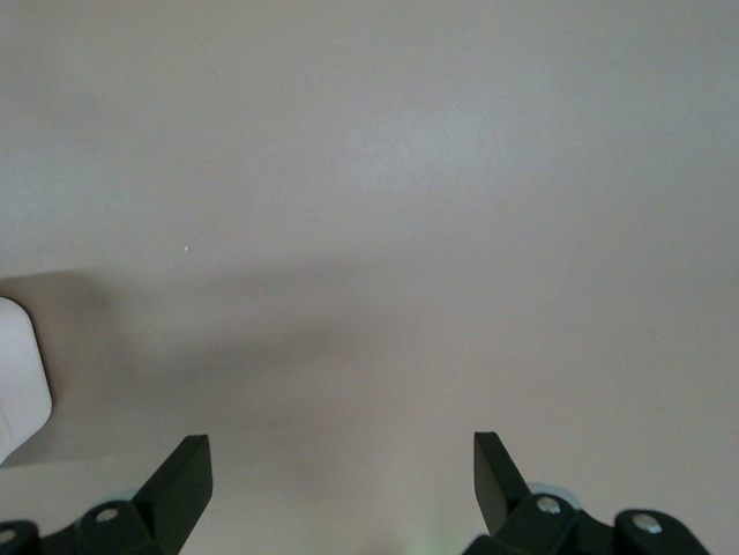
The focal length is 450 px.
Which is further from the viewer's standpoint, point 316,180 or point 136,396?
point 136,396

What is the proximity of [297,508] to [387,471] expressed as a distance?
14.6 centimetres

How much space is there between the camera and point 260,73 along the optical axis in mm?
551

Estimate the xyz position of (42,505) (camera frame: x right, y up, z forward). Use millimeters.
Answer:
(-487, -334, 654)

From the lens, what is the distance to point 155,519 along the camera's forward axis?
0.379 feet

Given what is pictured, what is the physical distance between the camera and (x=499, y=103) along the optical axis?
56.1cm

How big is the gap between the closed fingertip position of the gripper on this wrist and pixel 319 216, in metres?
0.447

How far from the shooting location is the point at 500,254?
0.596 metres

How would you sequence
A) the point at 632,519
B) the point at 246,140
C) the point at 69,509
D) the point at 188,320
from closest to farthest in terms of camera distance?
the point at 632,519
the point at 246,140
the point at 188,320
the point at 69,509

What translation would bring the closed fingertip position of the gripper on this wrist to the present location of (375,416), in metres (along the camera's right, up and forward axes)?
(0.016, -0.136, 0.472)

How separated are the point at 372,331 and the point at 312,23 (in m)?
0.396

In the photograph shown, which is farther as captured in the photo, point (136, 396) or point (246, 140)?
point (136, 396)

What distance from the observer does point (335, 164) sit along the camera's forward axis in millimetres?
572

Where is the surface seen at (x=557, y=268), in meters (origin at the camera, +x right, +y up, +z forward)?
(0.249, 0.014, 0.601)

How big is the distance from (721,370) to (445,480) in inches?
16.70

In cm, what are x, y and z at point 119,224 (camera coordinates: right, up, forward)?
(-33.2, 7.2, 58.3)

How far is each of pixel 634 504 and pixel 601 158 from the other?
513 mm

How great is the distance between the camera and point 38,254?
1.929 feet

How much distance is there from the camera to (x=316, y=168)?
57.2cm

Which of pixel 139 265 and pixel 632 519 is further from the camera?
pixel 139 265

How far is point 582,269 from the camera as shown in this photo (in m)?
0.601

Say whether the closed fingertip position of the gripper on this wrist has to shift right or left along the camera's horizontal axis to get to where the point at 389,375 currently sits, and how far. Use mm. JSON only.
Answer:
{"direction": "right", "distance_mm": 35}

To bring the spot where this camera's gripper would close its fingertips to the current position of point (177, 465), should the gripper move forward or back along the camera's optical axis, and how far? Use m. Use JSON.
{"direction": "back", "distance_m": 0.026}

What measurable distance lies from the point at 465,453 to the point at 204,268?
451 mm

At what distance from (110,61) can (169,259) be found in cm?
25.2

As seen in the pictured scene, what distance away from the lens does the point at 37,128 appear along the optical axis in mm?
559

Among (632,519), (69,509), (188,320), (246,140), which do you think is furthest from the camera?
(69,509)
